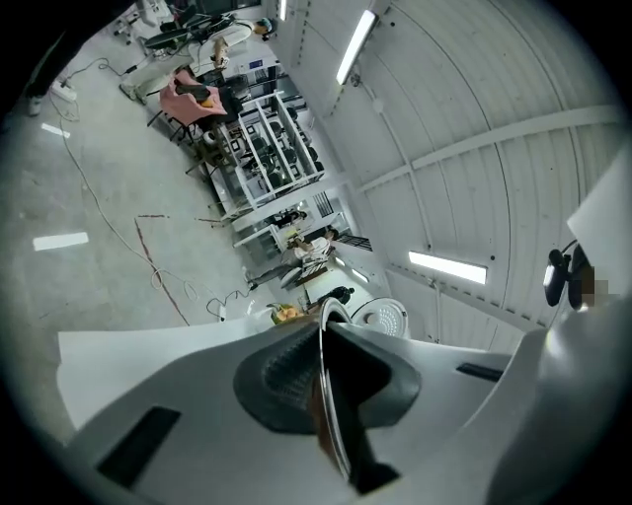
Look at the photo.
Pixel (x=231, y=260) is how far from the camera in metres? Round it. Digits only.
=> 2.0
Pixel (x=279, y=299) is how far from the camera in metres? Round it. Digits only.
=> 3.2
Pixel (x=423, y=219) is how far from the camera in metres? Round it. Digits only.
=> 2.1
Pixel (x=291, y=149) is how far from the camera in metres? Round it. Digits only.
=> 2.5
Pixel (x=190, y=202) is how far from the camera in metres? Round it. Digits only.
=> 1.4
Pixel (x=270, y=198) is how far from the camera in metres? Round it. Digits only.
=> 2.8
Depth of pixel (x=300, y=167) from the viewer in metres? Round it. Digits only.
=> 2.6
